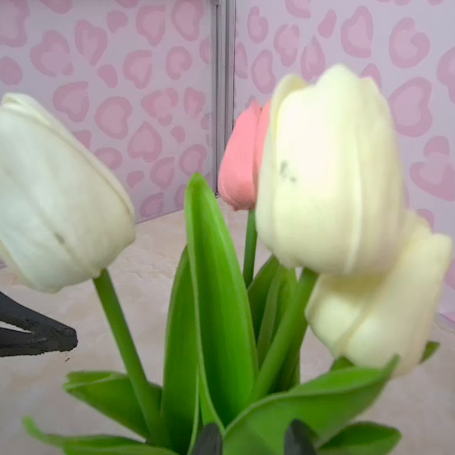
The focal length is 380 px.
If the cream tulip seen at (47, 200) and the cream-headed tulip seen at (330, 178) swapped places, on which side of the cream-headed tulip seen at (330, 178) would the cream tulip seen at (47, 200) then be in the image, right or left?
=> Right
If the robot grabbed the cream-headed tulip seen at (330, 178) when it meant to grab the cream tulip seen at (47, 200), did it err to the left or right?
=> Right
